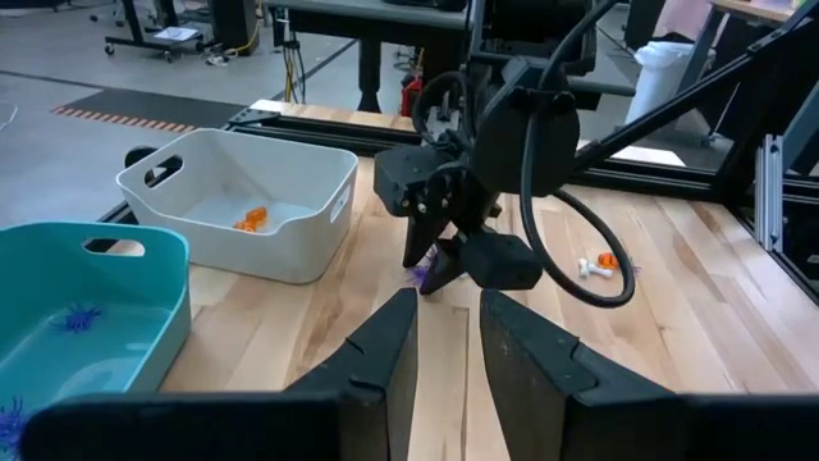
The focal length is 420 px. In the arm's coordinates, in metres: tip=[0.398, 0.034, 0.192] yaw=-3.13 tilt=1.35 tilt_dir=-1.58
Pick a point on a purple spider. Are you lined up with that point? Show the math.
Purple spider: pixel (81, 315)
Spot straight below the gripper: below the picture
Error right in the picture: about -0.264 m
Error up in the picture: about 0.160 m
Picture right, in the arm's axes = (cos(yaw), sin(yaw)) = (cos(-3.13), sin(-3.13)) = (-1.000, -0.012)
Picture up, in the arm's axes = (-sin(yaw), cos(yaw)) = (0.012, -1.000)
Move = error right * picture right + error up * picture up = -0.264 * (-1.000, -0.012) + 0.160 * (0.012, -1.000) = (0.266, -0.157) m
Target = tip + move = (0.398, 0.034) + (0.266, -0.157) = (0.664, -0.123) m
Length of the move = sqrt(0.266^2 + (-0.157)^2) = 0.309 m
Lined up (within 0.02 m)? 0.309 >= 0.02, so no
